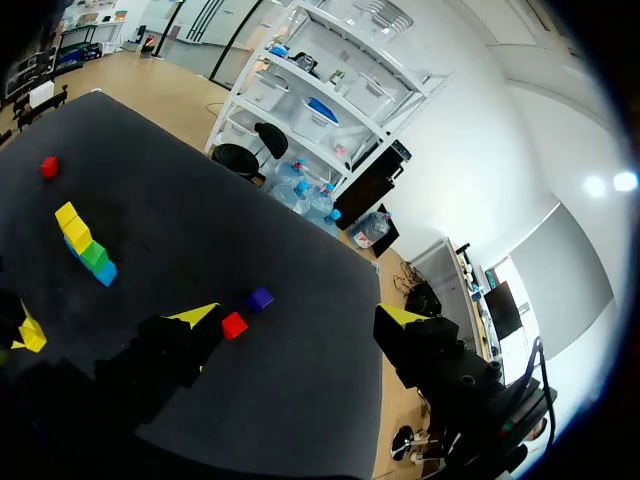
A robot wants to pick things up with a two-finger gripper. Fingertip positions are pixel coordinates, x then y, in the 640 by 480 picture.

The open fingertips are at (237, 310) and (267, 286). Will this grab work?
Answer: Yes

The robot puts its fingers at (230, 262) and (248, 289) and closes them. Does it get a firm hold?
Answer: No

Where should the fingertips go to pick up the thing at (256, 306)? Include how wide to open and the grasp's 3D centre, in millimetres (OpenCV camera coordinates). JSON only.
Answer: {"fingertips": [[247, 289], [266, 313]], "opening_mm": 52, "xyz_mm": [-83, 116, 339]}

